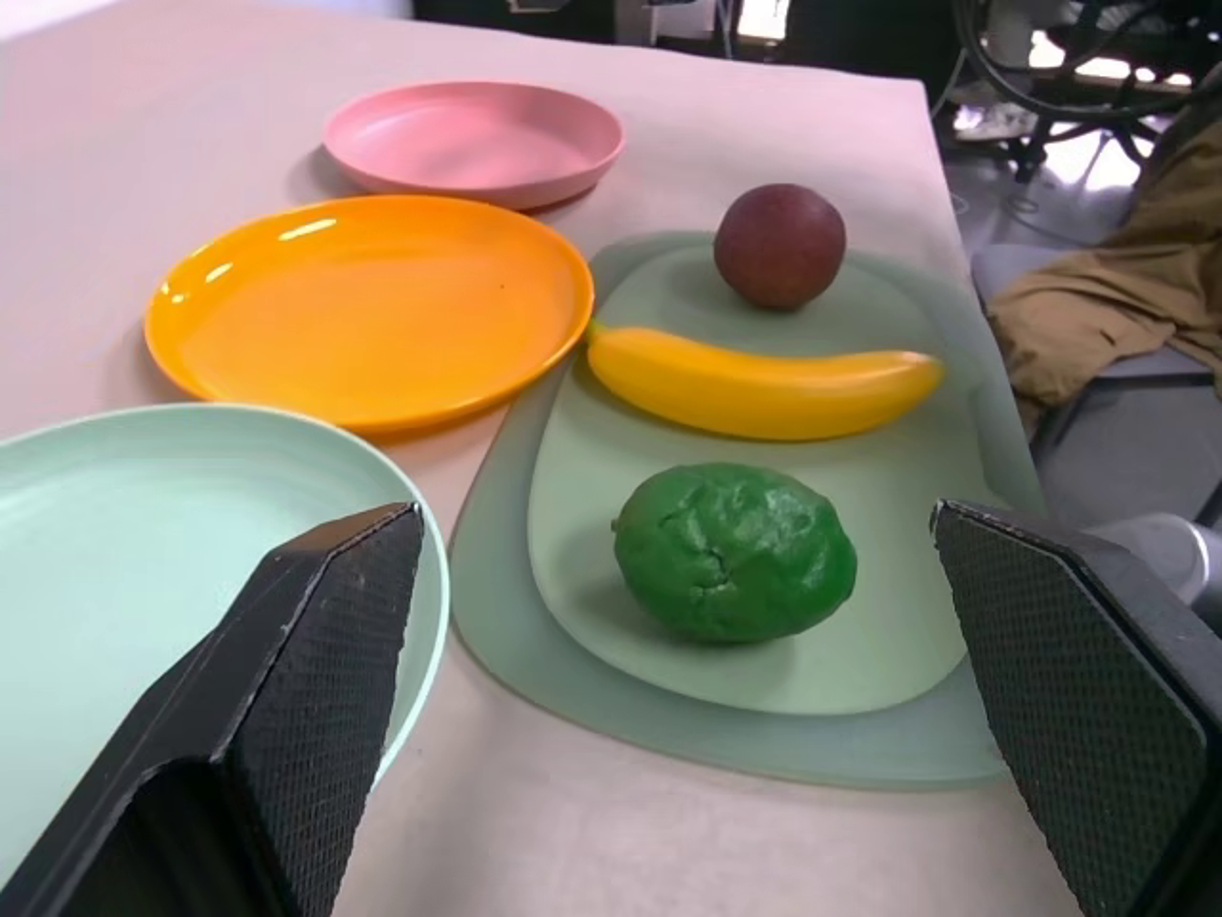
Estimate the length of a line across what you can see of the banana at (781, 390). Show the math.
Physical size ≈ 13.3 cm
Opposite edges: (594, 373), (919, 403)
Apparent size = √((919 - 594)² + (403 - 373)²) = 326 px
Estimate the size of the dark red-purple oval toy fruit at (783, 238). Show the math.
Physical size ≈ 5.9 cm
Opposite edges: (751, 302), (808, 190)
Apparent size = √((808 - 751)² + (302 - 190)²) = 126 px
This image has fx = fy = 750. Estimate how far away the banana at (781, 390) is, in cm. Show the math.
Distance = focal length × physical size / apparent size = 750 × 13.3 / 326 = 30.6 cm
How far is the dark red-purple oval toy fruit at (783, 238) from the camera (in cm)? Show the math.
Distance = focal length × physical size / apparent size = 750 × 5.9 / 126 = 35.1 cm
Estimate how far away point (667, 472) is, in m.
0.221
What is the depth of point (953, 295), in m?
0.404
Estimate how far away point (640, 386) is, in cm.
30.2
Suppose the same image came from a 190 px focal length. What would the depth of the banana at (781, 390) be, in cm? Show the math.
Distance = focal length × physical size / apparent size = 190 × 13.3 / 326 = 7.8 cm
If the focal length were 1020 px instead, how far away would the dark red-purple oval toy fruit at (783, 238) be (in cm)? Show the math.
Distance = focal length × physical size / apparent size = 1020 × 5.9 / 126 = 47.8 cm
